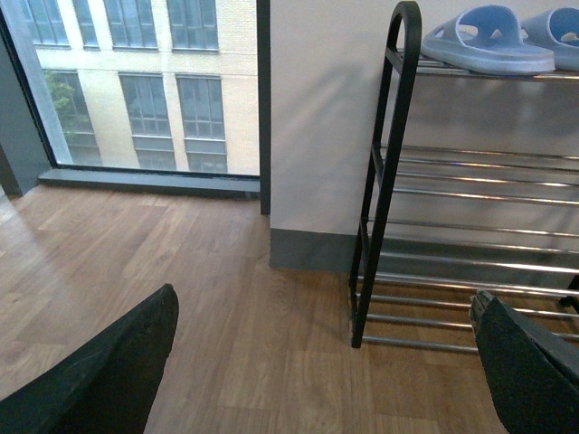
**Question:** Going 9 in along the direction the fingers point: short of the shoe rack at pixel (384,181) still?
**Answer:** yes

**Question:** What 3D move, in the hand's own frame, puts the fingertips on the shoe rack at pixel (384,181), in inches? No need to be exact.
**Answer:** right 5 in; down 5 in; forward 14 in

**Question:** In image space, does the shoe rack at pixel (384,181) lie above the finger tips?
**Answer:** yes

